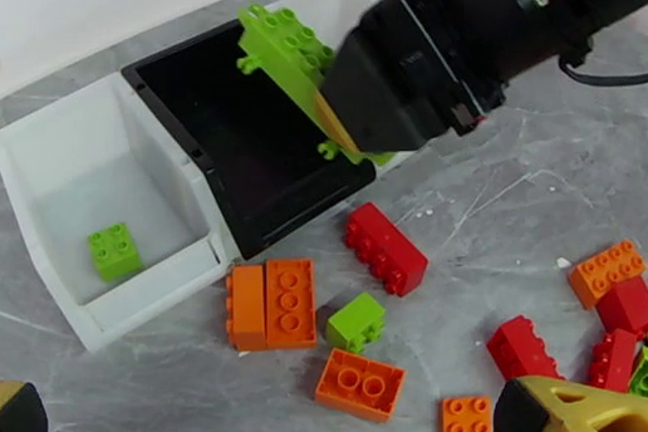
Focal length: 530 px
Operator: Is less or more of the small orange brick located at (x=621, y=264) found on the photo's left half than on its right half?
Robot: Less
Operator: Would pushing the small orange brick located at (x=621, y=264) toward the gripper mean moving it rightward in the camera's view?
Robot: No
